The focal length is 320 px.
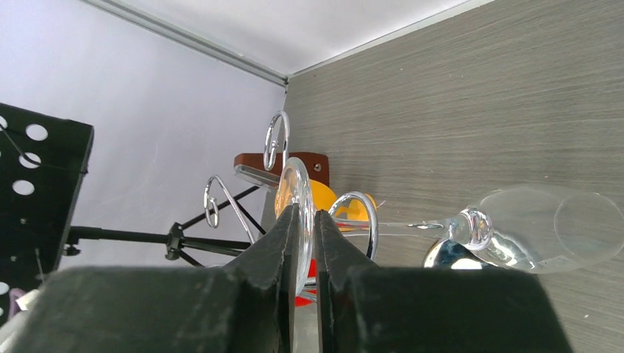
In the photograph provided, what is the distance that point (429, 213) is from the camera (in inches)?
19.42

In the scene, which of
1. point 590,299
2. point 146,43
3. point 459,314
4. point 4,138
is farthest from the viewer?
point 146,43

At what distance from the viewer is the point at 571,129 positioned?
14.46 inches

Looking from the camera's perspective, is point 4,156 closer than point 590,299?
No

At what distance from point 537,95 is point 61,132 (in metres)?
0.65

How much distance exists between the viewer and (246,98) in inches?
36.74

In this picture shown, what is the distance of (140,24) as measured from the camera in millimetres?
762

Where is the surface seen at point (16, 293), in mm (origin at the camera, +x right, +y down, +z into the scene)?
(-453, 177, 481)

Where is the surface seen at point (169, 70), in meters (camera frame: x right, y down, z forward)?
(-0.369, -0.275, 0.809)

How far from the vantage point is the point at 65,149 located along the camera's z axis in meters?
0.45

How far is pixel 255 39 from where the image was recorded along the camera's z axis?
788 millimetres

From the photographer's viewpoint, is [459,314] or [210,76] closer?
[459,314]

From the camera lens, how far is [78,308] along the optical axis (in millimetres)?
31

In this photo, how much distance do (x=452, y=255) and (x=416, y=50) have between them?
14.52 inches

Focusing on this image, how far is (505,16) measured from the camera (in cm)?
45.8

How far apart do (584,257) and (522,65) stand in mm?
254

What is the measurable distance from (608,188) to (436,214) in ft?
0.66

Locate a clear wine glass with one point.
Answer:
[545,229]
